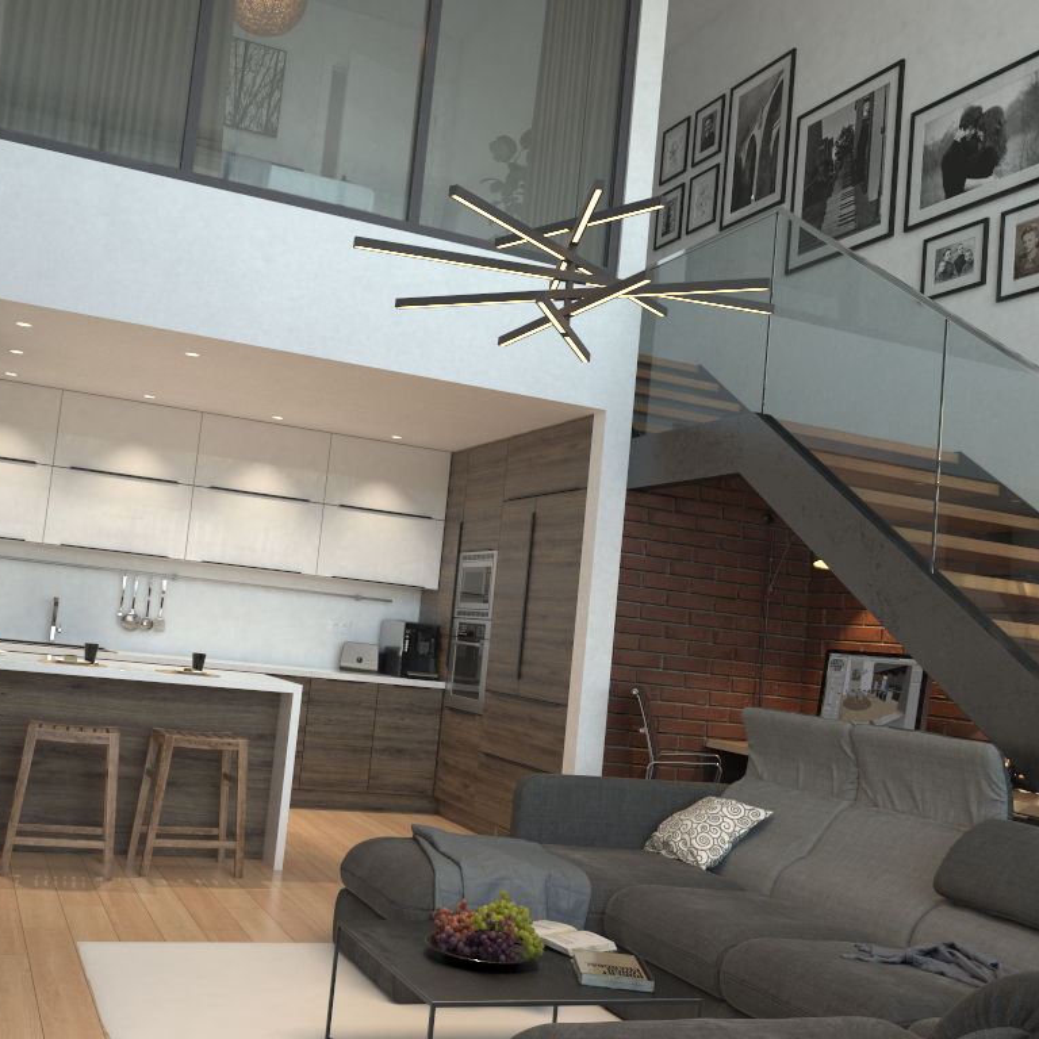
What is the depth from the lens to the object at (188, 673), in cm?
558.8
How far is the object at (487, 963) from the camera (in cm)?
305.3
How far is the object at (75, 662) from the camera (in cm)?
543.7
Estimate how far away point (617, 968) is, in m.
2.98
